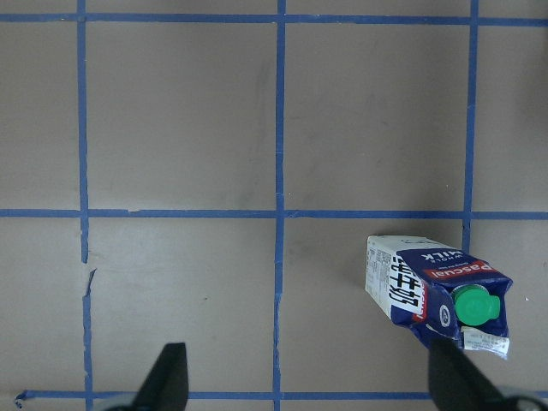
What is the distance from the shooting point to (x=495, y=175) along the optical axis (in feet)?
1.621

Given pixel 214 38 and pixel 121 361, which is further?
pixel 121 361

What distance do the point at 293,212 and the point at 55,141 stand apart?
0.304m

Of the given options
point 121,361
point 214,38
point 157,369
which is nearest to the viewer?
point 157,369

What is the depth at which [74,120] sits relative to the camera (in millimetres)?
483

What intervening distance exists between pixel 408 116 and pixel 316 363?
0.331 metres

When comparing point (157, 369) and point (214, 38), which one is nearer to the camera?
point (157, 369)

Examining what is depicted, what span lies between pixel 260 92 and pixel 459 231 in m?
0.302

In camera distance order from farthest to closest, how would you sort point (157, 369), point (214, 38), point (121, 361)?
point (121, 361), point (214, 38), point (157, 369)

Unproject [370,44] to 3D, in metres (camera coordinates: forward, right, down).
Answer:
(0.478, 0.114, -0.195)

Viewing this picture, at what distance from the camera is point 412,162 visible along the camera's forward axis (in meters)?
0.492

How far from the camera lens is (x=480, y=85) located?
0.483 meters

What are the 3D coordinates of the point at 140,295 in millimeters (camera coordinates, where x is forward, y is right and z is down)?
(502, -169, 112)

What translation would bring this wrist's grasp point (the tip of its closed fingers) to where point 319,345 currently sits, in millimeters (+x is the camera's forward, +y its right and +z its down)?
(350, 45, 120)

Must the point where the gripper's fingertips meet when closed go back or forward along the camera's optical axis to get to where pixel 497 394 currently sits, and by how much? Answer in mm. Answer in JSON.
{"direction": "back", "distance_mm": 48}

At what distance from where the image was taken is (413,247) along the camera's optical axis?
0.409 metres

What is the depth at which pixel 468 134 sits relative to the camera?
0.489 meters

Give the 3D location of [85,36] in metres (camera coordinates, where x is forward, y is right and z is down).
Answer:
(0.474, -0.227, -0.204)

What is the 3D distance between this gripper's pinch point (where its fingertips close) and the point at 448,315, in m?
0.207

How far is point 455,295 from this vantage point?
1.044 ft

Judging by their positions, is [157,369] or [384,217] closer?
[157,369]

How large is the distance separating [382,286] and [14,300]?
45.1cm

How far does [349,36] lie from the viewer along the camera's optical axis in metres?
0.477

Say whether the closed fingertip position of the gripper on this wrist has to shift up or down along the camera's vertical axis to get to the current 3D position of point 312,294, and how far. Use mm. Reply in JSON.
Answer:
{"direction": "down", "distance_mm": 54}

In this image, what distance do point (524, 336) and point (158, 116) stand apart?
1.775 ft

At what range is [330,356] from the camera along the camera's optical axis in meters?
0.512

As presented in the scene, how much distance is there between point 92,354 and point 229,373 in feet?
0.583
